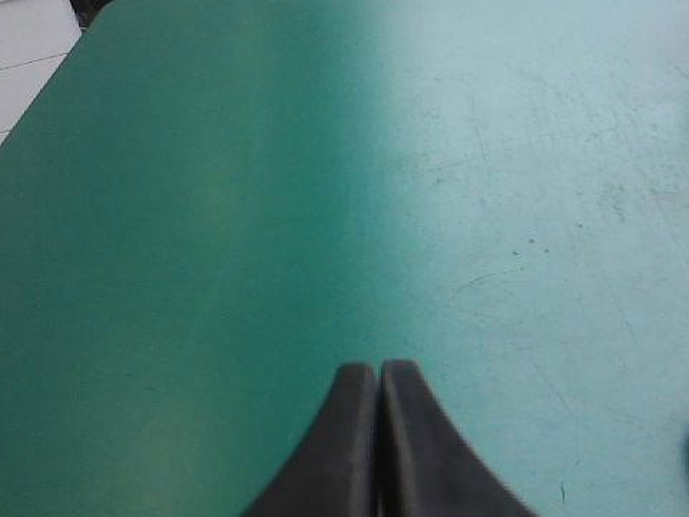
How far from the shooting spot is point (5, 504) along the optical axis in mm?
290

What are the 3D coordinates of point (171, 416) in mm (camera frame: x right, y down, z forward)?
(-74, 67, 311)

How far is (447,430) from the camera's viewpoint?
0.305ft

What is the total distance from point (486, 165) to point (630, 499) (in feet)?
0.71

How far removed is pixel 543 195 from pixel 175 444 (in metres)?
0.23

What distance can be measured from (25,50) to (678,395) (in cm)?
143.8

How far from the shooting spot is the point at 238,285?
1.203 feet

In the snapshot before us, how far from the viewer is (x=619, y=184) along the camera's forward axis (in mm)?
392

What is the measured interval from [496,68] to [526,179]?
0.450 feet

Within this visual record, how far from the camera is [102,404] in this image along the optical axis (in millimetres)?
320

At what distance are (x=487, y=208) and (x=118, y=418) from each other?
8.48 inches

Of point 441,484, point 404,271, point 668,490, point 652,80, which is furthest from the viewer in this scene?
point 652,80

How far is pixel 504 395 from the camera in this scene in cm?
29.8

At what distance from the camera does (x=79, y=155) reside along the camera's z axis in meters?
0.48

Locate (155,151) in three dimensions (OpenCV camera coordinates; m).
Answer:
(-0.125, -0.071, 0.472)

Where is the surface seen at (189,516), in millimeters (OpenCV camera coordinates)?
(-58, 97, 276)

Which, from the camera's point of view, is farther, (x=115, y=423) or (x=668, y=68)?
(x=668, y=68)

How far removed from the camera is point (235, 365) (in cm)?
32.7

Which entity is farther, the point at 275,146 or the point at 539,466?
the point at 275,146

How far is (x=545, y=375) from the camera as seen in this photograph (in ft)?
0.99

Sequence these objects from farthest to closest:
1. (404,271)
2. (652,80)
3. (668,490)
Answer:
(652,80)
(404,271)
(668,490)

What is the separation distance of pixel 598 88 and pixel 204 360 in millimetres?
318

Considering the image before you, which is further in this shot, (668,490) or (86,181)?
(86,181)
